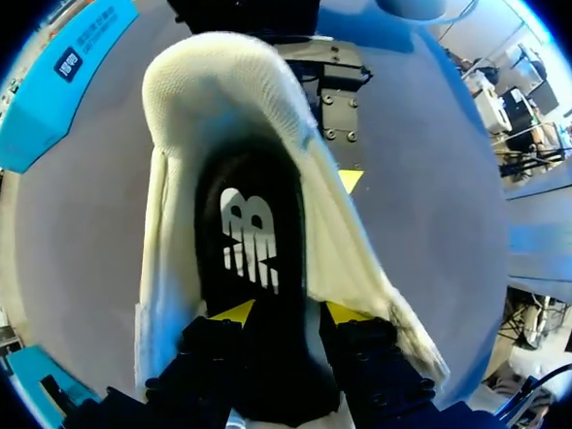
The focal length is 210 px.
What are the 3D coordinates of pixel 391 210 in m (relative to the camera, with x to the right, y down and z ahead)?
(0.088, -0.004, 0.155)

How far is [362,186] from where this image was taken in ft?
0.512

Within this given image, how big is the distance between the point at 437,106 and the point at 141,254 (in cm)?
35.4

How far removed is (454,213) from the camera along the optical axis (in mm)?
158

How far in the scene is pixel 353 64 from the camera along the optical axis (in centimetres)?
8.1

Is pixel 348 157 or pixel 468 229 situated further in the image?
pixel 468 229

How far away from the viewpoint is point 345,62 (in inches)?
3.17

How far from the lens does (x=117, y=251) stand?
0.141 metres

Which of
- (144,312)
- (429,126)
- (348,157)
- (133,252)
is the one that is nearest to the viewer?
(144,312)

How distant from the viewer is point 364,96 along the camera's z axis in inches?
6.63

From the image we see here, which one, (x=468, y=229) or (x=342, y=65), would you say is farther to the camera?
(x=468, y=229)

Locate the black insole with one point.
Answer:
(250,238)

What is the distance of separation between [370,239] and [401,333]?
0.094m

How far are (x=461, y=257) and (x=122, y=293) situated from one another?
1.114 ft

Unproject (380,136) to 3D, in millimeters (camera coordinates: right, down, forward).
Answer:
(85, -72, 163)

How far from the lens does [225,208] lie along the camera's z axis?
11.4cm

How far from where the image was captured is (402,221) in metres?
0.154

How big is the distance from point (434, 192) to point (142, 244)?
270 mm
